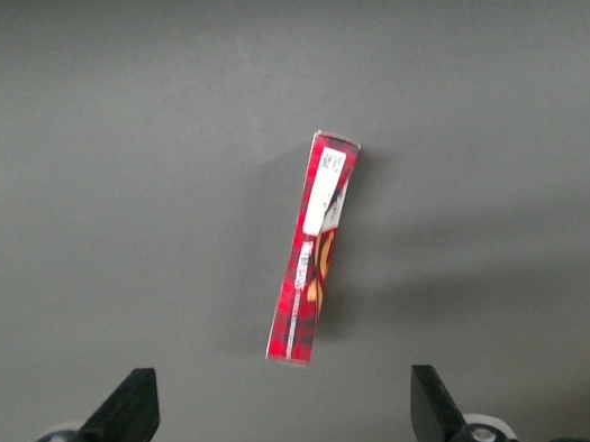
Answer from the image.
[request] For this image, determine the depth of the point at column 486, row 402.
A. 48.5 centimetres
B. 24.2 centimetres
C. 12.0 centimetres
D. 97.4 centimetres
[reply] A.
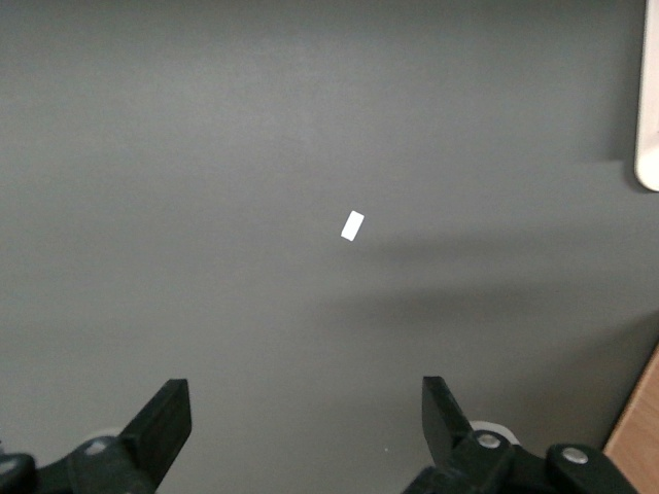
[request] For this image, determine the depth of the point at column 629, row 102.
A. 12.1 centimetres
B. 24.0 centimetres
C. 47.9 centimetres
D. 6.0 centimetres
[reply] C.
